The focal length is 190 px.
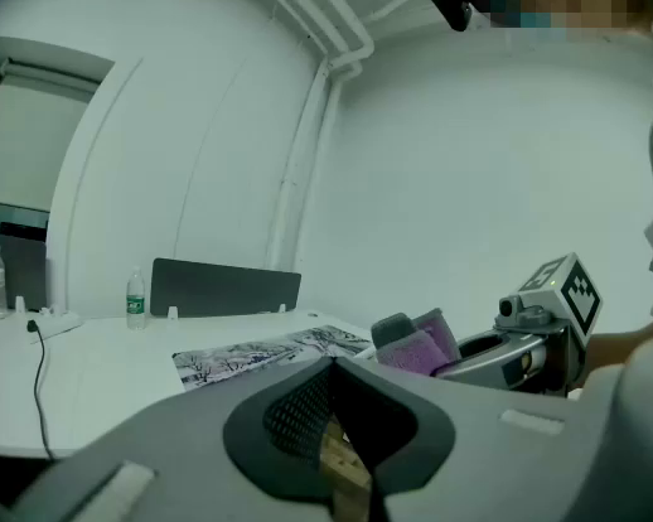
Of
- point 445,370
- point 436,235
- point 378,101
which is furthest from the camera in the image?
point 378,101

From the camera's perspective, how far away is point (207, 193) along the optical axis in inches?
32.25

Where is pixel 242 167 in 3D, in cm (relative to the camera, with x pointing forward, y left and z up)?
(93.3, 45.5, 51.2)

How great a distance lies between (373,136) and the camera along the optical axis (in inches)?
48.26

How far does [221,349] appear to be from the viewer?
1.832 feet

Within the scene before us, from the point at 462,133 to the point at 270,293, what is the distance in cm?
153.4

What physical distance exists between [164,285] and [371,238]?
110.5cm

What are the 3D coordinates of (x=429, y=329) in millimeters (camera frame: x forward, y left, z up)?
(156, -95, -63)

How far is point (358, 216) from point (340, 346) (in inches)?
32.38

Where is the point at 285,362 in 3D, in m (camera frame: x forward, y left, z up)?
(0.577, 0.137, -0.336)

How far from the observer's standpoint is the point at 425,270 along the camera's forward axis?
39.06 inches

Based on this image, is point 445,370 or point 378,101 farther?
point 378,101

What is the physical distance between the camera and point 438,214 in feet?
3.207

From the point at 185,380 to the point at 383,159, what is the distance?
1.475 m

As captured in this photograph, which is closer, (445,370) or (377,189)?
(445,370)

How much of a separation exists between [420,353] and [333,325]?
0.978 m

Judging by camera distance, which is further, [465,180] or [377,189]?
[377,189]

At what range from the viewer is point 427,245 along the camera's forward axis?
996 millimetres

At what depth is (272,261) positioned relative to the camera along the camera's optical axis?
106.9 cm

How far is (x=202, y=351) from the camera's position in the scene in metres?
0.514

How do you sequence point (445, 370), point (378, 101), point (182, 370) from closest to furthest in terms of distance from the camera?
point (445, 370)
point (182, 370)
point (378, 101)

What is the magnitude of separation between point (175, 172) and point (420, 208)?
1.276 m

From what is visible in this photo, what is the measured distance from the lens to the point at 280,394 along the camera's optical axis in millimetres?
64
